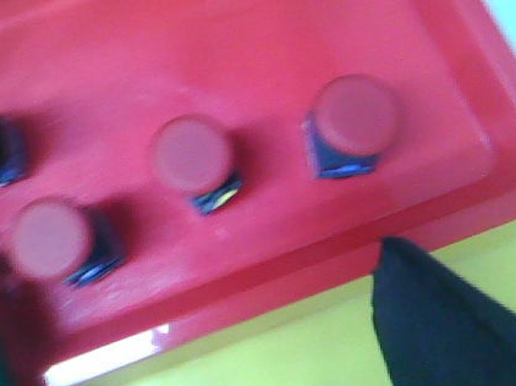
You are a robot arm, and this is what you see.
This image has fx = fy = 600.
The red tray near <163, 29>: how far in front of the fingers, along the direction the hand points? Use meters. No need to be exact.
Close to 0.27 meters.
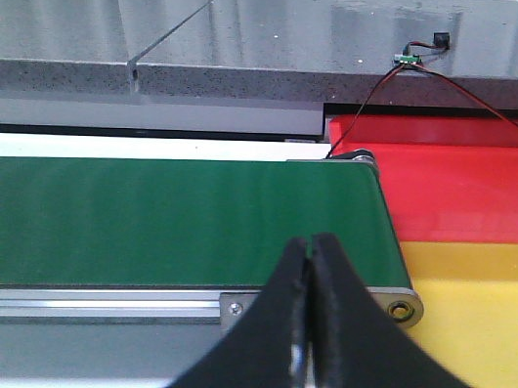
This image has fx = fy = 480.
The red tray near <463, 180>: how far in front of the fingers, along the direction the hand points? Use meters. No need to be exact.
Close to 0.38 meters.
